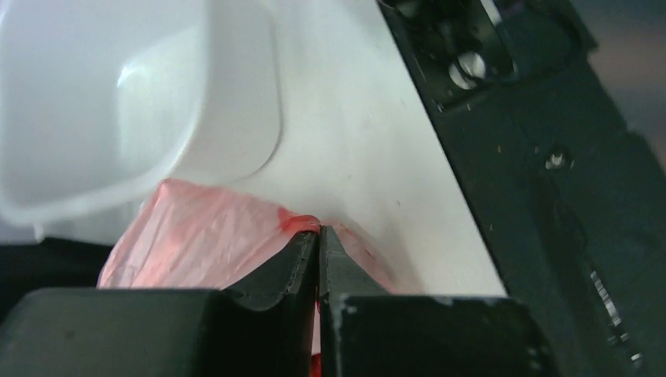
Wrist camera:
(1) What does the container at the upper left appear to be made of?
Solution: It appears to be made of translucent white plastic.
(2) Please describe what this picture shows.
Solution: A dark gripper is at a thin, crinkled pinkish-red item on a white surface, with a translucent white container at the upper left and dark equipment on the right.
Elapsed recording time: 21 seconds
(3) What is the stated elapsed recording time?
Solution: 21 seconds
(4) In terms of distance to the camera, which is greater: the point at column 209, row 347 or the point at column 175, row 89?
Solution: The point at column 175, row 89.
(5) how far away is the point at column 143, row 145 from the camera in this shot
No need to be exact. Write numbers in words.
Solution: Fifty centimetres.
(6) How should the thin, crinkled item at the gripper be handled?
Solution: Gently, to avoid tearing it.
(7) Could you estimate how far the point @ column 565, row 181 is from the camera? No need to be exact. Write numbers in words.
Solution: Twenty-seven centimetres.
